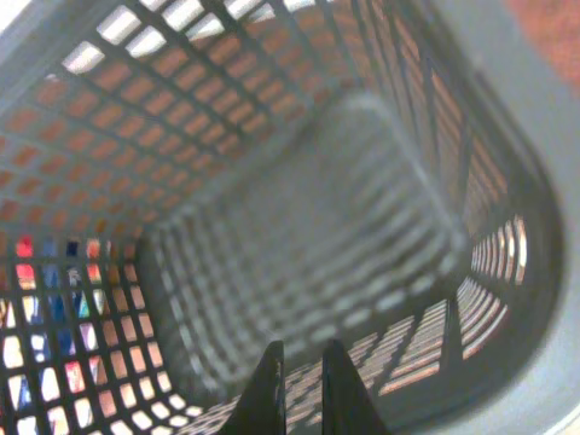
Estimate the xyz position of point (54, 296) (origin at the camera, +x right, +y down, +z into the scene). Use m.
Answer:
(-0.231, 0.078, 0.397)

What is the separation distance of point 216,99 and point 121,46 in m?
0.097

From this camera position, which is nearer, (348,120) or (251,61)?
(251,61)

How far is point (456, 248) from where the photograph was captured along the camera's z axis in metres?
0.352

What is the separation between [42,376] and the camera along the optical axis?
351mm

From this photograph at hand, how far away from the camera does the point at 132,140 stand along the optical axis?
0.366 meters

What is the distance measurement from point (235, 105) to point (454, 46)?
0.278 meters

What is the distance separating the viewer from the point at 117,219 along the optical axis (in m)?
0.453

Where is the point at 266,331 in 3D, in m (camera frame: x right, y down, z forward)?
(-0.025, 0.123, 0.424)

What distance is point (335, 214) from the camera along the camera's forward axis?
0.408 metres

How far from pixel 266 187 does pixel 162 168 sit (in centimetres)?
11.3

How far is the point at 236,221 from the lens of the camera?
0.461 metres

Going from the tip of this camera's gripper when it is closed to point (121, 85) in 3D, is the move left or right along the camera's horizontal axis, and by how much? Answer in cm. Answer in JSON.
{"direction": "left", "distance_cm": 13.5}

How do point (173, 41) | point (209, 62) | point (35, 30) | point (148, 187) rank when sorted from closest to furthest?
point (35, 30) < point (173, 41) < point (209, 62) < point (148, 187)

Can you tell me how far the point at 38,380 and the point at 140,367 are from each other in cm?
10.3

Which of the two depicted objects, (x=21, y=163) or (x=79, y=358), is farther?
(x=79, y=358)

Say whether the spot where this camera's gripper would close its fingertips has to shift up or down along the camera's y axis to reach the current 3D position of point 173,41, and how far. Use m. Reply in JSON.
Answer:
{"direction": "up", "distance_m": 0.165}

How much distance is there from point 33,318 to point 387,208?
0.348 metres

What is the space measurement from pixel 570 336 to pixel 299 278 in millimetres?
325

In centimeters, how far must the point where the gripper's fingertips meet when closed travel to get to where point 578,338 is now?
7.2

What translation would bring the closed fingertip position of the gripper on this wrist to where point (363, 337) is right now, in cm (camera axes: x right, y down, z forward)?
(6.6, 8.1, 28.0)

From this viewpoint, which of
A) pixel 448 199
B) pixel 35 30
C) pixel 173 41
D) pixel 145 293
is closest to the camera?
pixel 35 30

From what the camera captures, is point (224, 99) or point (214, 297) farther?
point (214, 297)

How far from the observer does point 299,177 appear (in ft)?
1.420

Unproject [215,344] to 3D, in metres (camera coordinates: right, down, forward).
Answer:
(-0.084, 0.145, 0.450)

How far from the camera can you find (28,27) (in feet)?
0.810

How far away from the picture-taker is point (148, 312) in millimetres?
473
